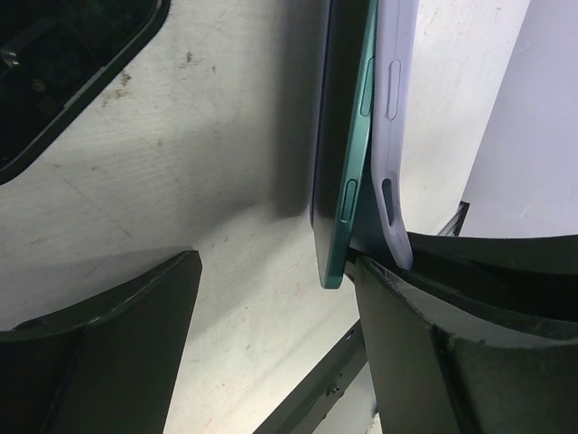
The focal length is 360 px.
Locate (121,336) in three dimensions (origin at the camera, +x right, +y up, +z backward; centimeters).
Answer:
(-3.9, -2.7, -8.3)

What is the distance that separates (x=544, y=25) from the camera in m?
0.542

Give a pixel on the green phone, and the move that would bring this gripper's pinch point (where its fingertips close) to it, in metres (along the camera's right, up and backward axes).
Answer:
(348, 181), offset (0.028, 0.032, 0.015)

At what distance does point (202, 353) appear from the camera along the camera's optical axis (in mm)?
184

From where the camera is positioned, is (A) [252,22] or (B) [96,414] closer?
(B) [96,414]

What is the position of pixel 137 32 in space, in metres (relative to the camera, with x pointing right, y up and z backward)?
(-0.038, 0.048, -0.090)

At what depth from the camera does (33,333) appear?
0.066 metres

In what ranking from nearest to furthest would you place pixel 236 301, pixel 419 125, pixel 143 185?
pixel 143 185 < pixel 236 301 < pixel 419 125

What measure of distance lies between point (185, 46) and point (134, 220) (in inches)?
2.36

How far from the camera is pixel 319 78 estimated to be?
0.176 meters

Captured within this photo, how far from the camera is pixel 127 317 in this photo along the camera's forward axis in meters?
0.086

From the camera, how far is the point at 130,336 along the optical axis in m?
0.087

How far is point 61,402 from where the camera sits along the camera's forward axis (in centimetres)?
6.4

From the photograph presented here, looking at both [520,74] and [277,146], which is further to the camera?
[520,74]

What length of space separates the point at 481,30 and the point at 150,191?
399 millimetres

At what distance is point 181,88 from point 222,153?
3.2cm

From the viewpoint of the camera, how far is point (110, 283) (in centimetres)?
12.4

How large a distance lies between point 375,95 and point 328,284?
0.084 metres
